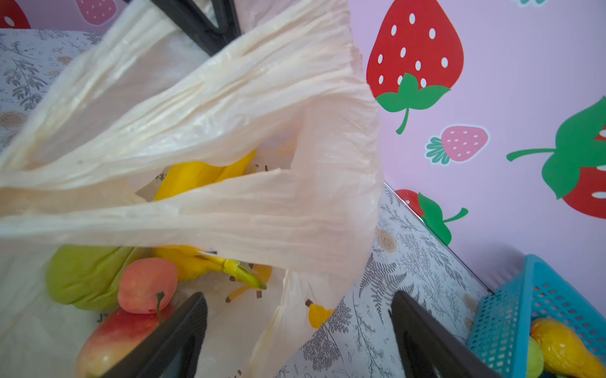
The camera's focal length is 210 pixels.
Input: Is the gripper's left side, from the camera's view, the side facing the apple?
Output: Yes
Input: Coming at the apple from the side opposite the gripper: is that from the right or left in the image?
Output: Left
